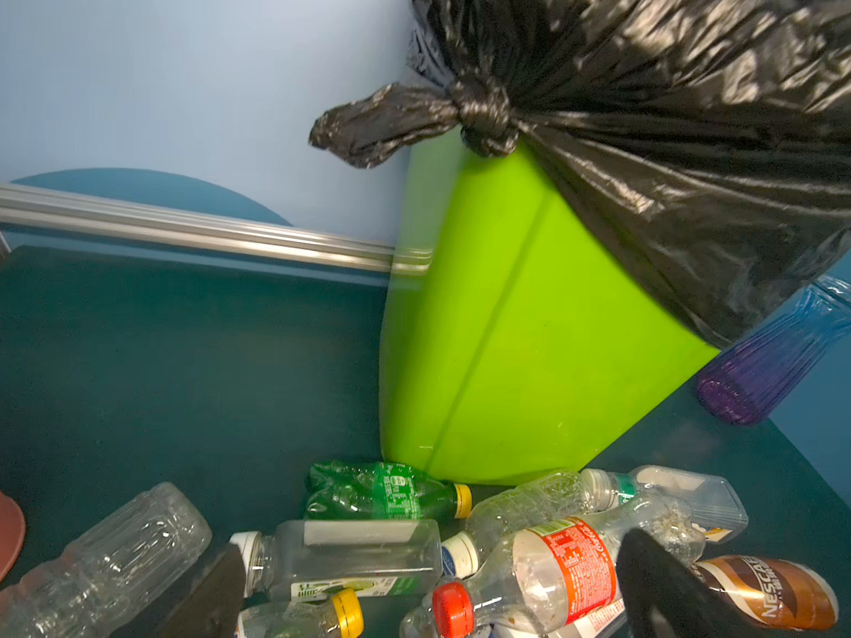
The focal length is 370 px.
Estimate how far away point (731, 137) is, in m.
0.15
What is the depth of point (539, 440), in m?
0.34
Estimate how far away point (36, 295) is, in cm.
41.0
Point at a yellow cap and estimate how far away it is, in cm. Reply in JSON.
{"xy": [345, 600], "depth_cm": 26.3}
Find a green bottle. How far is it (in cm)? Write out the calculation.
Pixel: (378, 490)
Opposite edges: (308, 489), (471, 494)
Apparent size = √((471 − 308)² + (494 − 489)²) = 163 px
True size ≈ 15.2 cm
Distance from the camera = focal length × true size / apparent size = 370 × 15.2 / 163 = 34.5 cm
